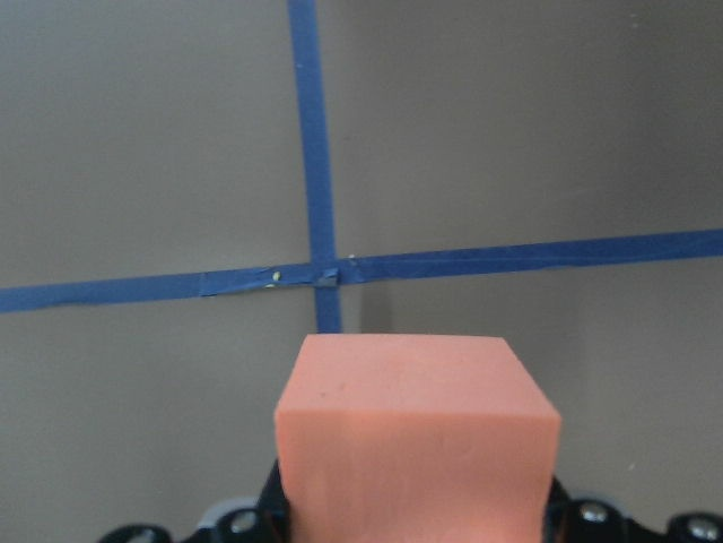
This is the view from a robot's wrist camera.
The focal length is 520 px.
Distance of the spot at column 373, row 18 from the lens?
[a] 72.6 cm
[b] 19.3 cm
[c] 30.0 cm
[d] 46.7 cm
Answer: [b] 19.3 cm
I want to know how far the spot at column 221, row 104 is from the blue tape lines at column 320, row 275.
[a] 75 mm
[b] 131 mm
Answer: [a] 75 mm
